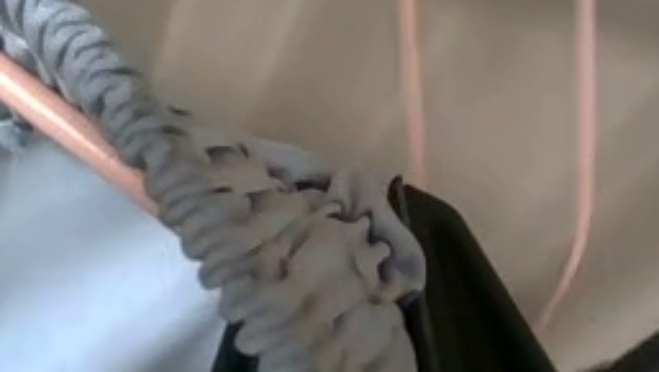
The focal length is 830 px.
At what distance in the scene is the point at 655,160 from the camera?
0.70 meters

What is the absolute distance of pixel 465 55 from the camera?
0.67 metres

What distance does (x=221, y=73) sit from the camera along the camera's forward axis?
2.379 ft

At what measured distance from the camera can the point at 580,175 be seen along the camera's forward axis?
2.405 ft

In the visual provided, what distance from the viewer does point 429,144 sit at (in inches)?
29.27

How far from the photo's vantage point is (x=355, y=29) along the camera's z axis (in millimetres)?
670

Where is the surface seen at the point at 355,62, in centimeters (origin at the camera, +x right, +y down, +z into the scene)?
(2.1, -9.9, 69.4)

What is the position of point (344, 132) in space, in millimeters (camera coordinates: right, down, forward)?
(14, -46, 751)

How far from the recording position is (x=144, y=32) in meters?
0.71

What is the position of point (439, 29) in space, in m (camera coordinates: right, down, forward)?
(0.085, -0.119, 0.657)

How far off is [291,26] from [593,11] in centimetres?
22.9

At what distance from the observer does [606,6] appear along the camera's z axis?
615 mm

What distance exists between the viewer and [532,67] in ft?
2.18
